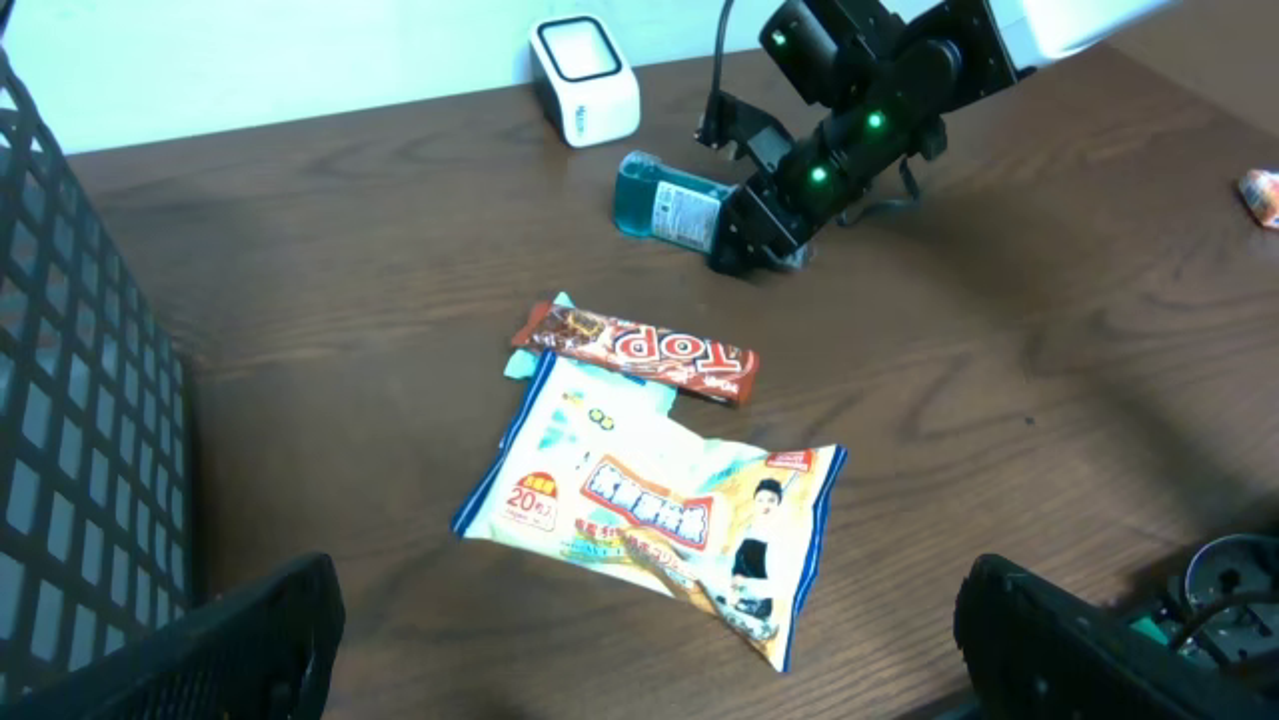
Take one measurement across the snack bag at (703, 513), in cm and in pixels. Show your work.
Actual span ≈ 21.0 cm
Opposite edges: (508, 432), (816, 561)
Span in pixels = √((816 - 508)² + (561 - 432)²) = 334 px
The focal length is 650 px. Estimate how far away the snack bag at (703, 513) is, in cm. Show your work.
Distance from the camera = focal length · actual span / span in pixels = 650 · 21.0 / 334 = 40.9 cm
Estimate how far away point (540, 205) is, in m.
0.626
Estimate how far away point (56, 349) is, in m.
0.267
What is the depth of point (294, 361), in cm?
49.3
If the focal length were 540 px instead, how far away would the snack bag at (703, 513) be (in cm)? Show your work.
Distance from the camera = focal length · actual span / span in pixels = 540 · 21.0 / 334 = 34.0 cm
